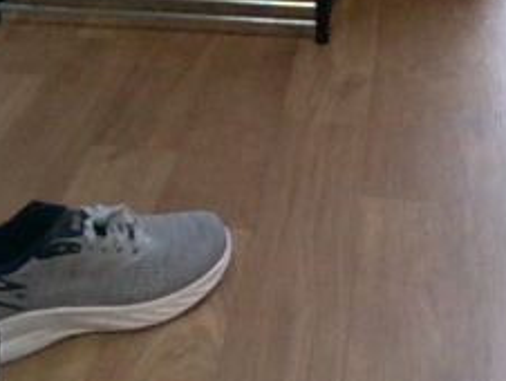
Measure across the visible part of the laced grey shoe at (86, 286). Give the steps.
Real size: about 10.9 cm
Edge pixels: (67, 210), (98, 331)
Size in the image = sqrt((98 - 67)^2 + (331 - 210)^2) = 125 px
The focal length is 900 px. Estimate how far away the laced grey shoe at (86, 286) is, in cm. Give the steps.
Depth = focal length * real size / size in the image = 900 * 10.9 / 125 = 78.5 cm
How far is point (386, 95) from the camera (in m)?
1.133
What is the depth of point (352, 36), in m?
1.277
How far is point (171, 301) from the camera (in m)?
0.802
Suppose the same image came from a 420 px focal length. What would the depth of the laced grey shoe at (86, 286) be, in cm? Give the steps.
Depth = focal length * real size / size in the image = 420 * 10.9 / 125 = 36.6 cm
